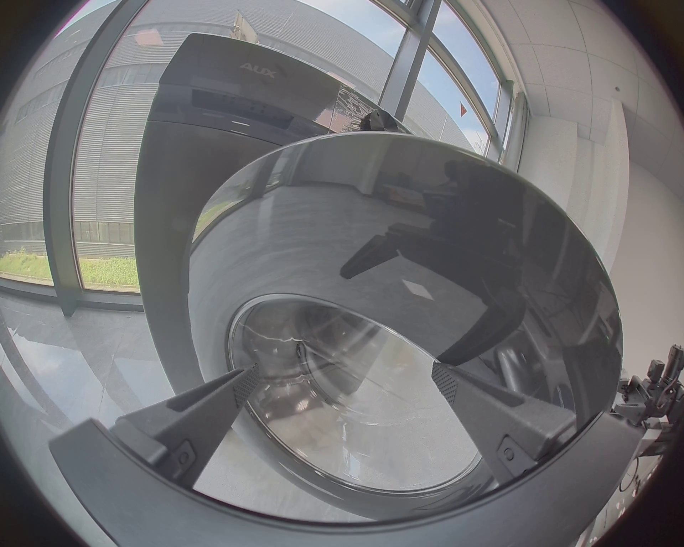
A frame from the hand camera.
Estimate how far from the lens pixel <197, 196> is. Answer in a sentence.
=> Measured from the camera, pixel <197, 196> is 6.6 inches away.
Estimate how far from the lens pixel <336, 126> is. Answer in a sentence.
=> Measured from the camera, pixel <336, 126> is 7.8 inches away.
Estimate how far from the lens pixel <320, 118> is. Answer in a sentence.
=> Measured from the camera, pixel <320, 118> is 7.2 inches away.
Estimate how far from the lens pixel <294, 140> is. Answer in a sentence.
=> Measured from the camera, pixel <294, 140> is 7.5 inches away.
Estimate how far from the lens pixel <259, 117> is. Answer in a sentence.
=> Measured from the camera, pixel <259, 117> is 6.2 inches away.
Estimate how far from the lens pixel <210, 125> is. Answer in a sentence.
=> Measured from the camera, pixel <210, 125> is 5.4 inches away.
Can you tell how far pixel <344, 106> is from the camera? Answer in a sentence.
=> The range from the camera to pixel <344, 106> is 7.6 inches.
